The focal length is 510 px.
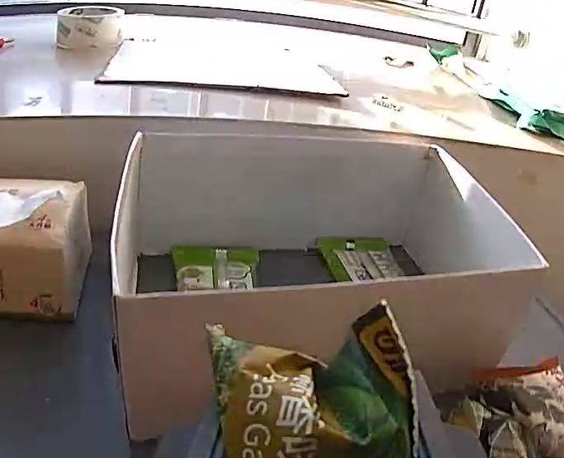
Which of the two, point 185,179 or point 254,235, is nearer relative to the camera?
point 185,179

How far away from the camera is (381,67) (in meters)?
0.76

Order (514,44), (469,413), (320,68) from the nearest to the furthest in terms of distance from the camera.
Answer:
1. (469,413)
2. (320,68)
3. (514,44)

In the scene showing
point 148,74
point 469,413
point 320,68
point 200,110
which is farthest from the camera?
point 320,68

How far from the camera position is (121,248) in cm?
29.3

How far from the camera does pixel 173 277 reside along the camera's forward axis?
436mm

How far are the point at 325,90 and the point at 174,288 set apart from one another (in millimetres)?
286

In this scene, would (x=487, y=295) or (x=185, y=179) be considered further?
(x=185, y=179)

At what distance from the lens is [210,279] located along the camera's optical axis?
425 millimetres

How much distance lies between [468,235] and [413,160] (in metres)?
0.10

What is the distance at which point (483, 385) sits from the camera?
34.4 centimetres

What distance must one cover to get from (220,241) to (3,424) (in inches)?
10.10

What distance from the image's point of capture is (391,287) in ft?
0.92

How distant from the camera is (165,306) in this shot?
0.24 metres

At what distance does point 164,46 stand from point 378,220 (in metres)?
0.38

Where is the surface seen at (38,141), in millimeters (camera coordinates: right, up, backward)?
(-220, 80, -421)

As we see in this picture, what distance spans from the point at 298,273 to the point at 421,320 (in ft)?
0.60

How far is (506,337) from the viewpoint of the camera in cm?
34.6

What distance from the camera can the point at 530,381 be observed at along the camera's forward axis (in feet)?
1.08

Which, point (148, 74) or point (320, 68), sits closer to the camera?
point (148, 74)

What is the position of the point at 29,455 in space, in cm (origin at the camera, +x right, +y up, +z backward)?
(-15.9, -13.7, -26.7)

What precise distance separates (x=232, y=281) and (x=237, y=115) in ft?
0.52

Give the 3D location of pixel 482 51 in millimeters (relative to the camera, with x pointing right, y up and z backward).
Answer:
(452, 412, -1059)
